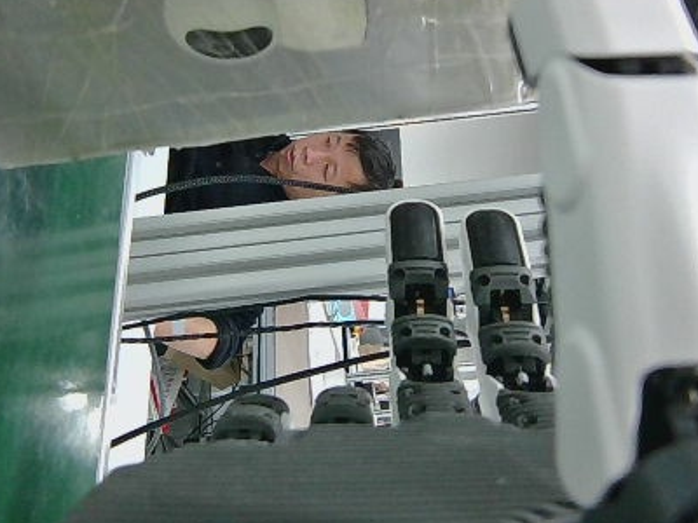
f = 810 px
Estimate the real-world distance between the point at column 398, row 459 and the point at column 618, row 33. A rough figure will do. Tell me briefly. The distance is about 5 centimeters.
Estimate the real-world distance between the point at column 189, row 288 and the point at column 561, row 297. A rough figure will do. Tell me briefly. The distance is about 45 centimeters.
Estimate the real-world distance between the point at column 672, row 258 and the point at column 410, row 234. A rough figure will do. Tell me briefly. The distance is about 16 centimeters.
